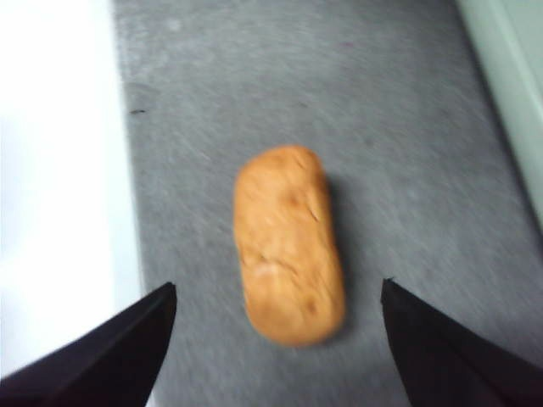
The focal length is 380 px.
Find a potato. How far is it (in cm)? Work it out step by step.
Position in the image: (289, 242)
Opposite edges: (271, 149), (302, 345)
Apparent span = sqrt((302 - 271)^2 + (345 - 149)^2) = 198 px
Real span: about 9.4 cm
Distance from the camera = focal length * real span / apparent span = 380 * 9.4 / 198 = 18.0 cm
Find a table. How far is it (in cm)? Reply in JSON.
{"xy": [407, 109], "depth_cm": 23.9}
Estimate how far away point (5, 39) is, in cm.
26.1
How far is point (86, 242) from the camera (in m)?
0.220
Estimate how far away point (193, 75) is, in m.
0.249
